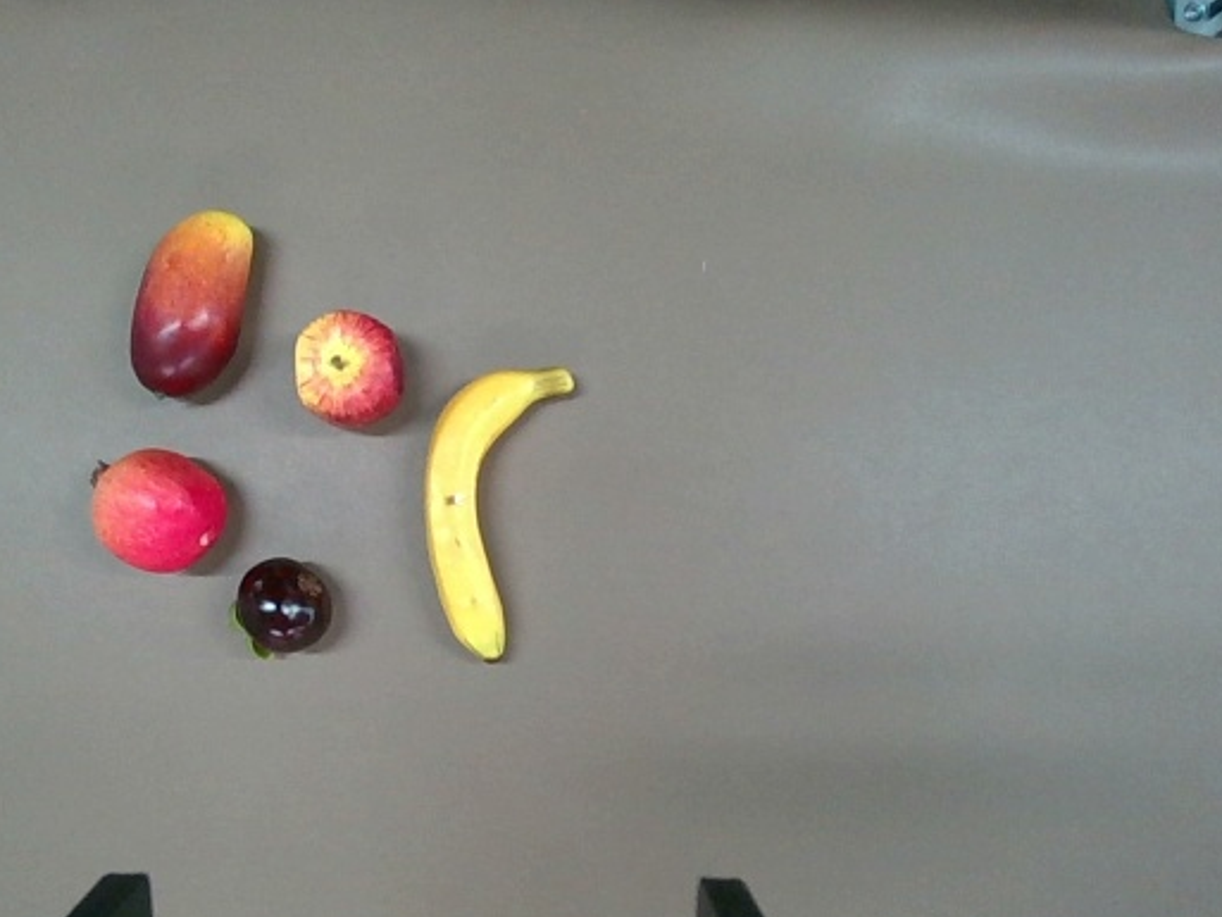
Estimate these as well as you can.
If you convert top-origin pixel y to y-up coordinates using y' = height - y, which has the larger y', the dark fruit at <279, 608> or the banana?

the banana

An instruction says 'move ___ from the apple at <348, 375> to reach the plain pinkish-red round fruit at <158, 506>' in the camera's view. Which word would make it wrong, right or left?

right

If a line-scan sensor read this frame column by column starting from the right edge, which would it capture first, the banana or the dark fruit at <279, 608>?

the banana

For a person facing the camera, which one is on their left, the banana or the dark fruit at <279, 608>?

the banana

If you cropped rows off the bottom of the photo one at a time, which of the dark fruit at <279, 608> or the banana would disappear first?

the dark fruit

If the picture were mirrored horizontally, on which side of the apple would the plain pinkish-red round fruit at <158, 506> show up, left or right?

right

